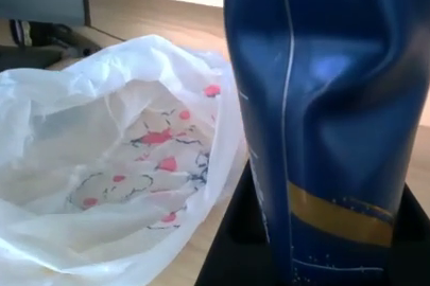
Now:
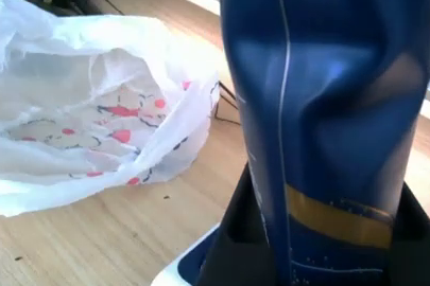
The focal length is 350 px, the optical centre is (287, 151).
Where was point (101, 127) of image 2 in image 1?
[145, 162]
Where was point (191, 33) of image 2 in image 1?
[182, 29]
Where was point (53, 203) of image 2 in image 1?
[158, 269]
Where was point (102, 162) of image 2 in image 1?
[167, 201]
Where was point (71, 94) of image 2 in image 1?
[102, 139]
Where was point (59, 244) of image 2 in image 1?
out of view
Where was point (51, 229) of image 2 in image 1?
[156, 284]
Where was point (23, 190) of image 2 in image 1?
[127, 265]
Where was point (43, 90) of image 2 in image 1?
[77, 146]
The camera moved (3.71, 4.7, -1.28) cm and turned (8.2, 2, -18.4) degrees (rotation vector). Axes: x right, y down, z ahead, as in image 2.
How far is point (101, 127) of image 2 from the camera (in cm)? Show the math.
Match in image 1: (145, 162)
Lens distortion: small
Without the rotation = (145, 162) rotated by (-8.2, -2, 18.4) degrees = (126, 164)
Shift in y = 164 - 127 = 37 px
Pixels from centre = 164 - 151 = 13 px
Depth = (focal length * move down - pixels from centre * move ahead) / shift = (350 * 4.7 - 13 * (-1.28)) / 37 = (1645 - (-16.64)) / 37 = 1661.64 / 37 = 44.9 cm
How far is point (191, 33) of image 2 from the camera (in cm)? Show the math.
Match in image 1: (182, 29)
Lens distortion: small
Without the rotation = (182, 29) rotated by (-8.2, -2, 18.4) degrees = (208, 54)
Shift in y = 54 - 33 = 21 px
Pixels from centre = 54 - 151 = -97 px
Depth = (focal length * move down - pixels from centre * move ahead) / shift = (350 * 4.7 - (-97) * (-1.28)) / 21 = (1645 - 124.16) / 21 = 1520.84 / 21 = 72.4 cm
